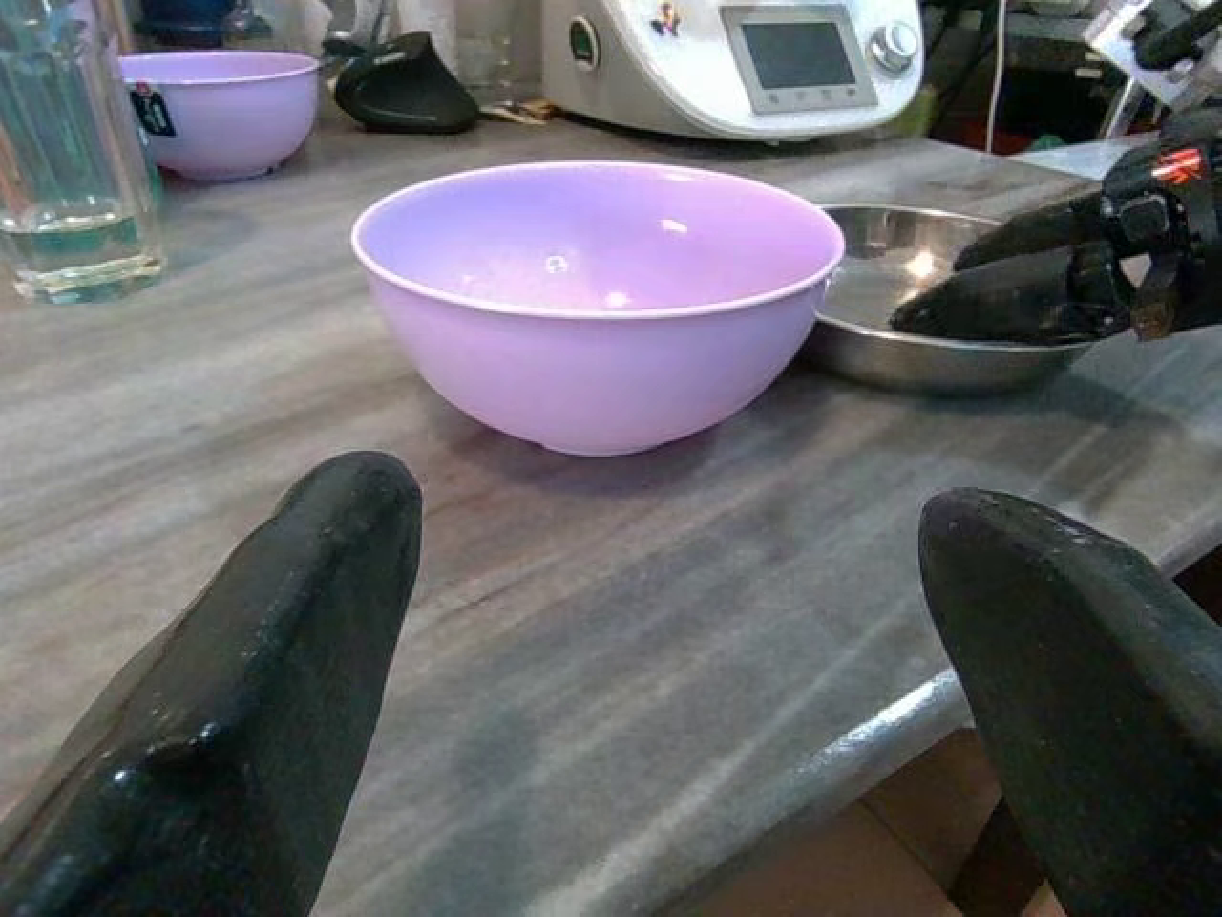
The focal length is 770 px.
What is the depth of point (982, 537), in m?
0.087
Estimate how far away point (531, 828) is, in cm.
14.1
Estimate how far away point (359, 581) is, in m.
0.078
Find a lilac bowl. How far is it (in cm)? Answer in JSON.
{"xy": [499, 276], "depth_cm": 27.5}
